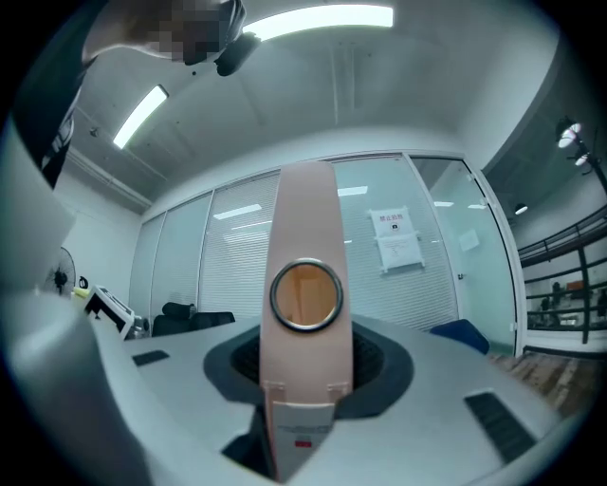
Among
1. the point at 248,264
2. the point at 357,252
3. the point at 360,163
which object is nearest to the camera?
the point at 357,252

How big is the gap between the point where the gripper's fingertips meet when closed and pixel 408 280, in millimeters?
1065

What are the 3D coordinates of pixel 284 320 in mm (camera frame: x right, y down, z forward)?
(-13, 43, 72)

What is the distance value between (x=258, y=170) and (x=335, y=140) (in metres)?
0.950

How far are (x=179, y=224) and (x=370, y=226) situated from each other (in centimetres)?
225.4

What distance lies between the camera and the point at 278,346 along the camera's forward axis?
6.8cm

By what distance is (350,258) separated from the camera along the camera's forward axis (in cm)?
100.7

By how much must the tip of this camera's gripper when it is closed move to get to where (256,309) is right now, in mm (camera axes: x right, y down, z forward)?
(-393, 466, 897)

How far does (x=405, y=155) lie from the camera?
1.190m

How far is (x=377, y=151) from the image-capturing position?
124.6cm

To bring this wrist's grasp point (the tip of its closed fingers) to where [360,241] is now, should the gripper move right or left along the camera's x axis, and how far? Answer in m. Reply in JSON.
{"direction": "right", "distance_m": 0.396}

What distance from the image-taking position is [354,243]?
40.80 inches

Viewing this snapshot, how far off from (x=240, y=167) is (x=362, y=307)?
1975mm

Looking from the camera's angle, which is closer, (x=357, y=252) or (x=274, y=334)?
(x=274, y=334)

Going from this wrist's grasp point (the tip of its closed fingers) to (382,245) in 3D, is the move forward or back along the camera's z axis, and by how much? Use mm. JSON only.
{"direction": "forward", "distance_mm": 867}

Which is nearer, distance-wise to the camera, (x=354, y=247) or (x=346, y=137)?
(x=354, y=247)

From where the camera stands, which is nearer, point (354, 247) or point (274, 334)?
point (274, 334)

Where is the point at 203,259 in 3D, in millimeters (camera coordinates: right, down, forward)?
(-1062, 174, 1250)

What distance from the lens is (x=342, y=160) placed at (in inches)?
51.71

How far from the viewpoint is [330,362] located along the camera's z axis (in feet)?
0.211

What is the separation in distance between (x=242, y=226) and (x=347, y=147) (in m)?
1.365

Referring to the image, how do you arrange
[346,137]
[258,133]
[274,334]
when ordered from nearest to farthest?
[274,334] < [346,137] < [258,133]

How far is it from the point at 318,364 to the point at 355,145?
1.771 meters

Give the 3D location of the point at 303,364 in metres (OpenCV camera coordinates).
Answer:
(-0.003, 0.067, 0.064)

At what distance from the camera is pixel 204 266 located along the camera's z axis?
4.009 ft

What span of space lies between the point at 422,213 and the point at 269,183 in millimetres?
1447

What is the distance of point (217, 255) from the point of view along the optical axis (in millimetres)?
1228
